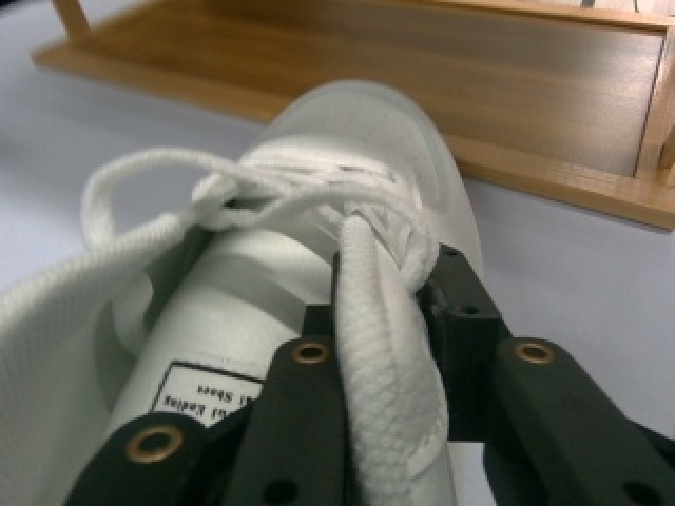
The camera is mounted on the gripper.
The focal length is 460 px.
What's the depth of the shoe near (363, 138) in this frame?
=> About 0.174 meters.
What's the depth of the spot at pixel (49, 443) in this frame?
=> About 0.083 meters.
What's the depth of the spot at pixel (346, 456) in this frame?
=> About 0.057 meters.
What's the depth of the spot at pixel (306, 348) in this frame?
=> About 0.075 meters.
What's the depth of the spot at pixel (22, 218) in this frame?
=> About 0.254 meters.
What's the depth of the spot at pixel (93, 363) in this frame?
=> About 0.091 meters.
